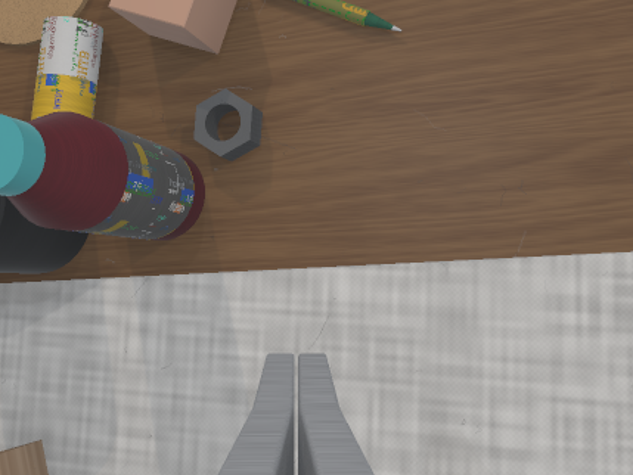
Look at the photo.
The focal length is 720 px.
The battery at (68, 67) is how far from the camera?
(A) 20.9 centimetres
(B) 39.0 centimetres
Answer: B
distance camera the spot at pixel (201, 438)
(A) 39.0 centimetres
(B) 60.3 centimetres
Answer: A
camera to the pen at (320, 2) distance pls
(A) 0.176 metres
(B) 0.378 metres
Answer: B
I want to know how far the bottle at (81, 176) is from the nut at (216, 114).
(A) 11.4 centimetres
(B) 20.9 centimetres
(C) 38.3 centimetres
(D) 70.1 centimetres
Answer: A
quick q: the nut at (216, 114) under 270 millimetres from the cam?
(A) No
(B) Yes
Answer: A
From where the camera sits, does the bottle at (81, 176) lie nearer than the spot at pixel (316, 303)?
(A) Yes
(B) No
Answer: A
